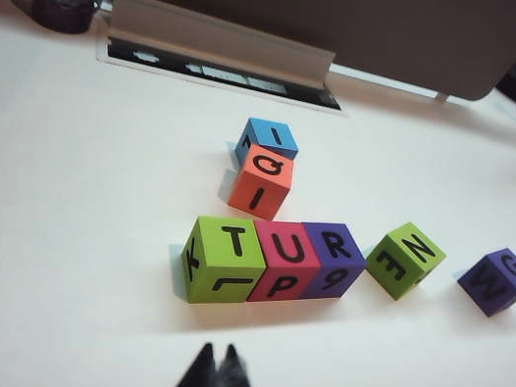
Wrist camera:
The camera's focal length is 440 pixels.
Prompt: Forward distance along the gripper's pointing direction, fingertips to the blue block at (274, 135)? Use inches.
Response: 15.9 inches in the pointing direction.

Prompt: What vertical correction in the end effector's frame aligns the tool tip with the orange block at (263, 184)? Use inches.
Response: Move 5.4 inches down.

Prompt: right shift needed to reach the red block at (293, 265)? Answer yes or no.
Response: yes

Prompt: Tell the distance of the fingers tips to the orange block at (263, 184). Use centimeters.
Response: Distance is 35.1 centimeters.

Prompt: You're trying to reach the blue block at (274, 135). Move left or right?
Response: From what I can see, right.

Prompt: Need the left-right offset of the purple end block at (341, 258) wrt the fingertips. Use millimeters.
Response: I'd say 78 millimeters to the right.

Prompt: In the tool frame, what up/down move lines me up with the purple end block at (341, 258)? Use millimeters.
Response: It's 170 millimeters down in the gripper's frame.

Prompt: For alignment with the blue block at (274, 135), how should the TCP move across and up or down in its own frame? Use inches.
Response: You'd move 0.8 inches to the right and 4.6 inches down.

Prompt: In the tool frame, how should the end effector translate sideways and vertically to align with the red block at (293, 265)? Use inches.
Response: To line the gripper up with the red block at (293, 265) in its own frame, it should move 1.3 inches to the right and 6.2 inches down.

